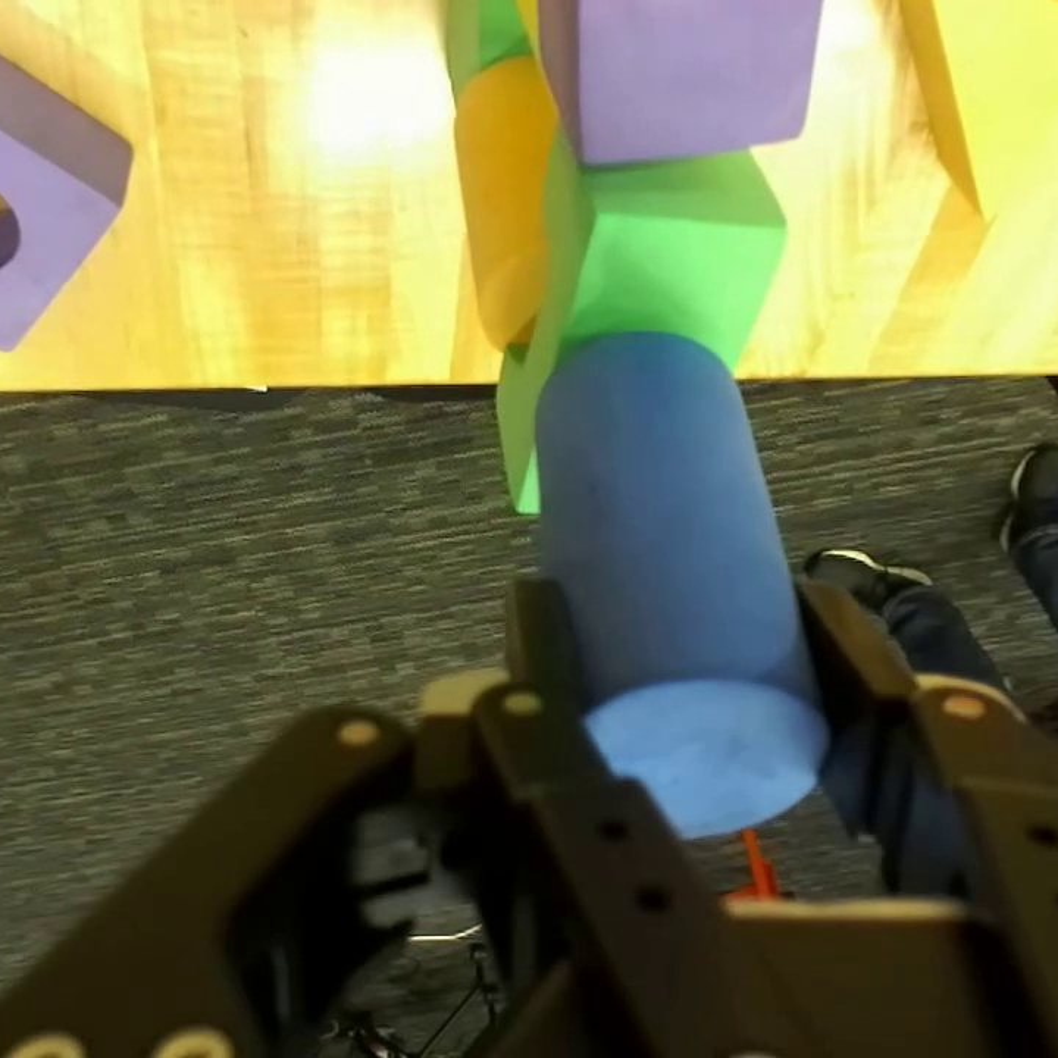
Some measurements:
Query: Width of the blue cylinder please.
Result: Approximately 3.4 centimeters
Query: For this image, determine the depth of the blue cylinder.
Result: Approximately 15.8 centimeters
